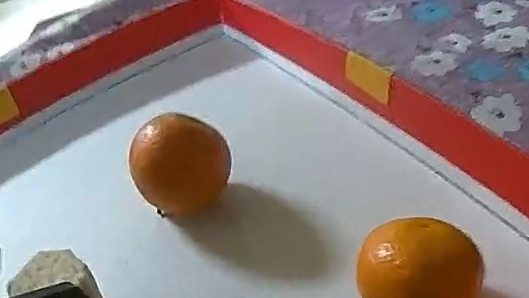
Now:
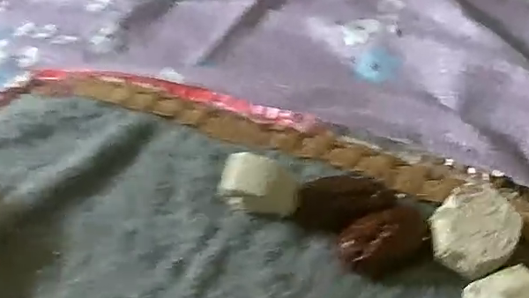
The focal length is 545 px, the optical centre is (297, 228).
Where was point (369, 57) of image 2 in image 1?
out of view
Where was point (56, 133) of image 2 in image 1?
out of view
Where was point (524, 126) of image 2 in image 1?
out of view
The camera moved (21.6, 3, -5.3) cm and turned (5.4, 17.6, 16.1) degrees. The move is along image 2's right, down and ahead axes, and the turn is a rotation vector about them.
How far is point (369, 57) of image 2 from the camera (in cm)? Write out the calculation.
Same point in image 1: out of view, so can't triangulate
Depth ~ 25.5 cm
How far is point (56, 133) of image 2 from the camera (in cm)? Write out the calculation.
Same point in image 1: out of view, so can't triangulate
Depth ~ 24.3 cm
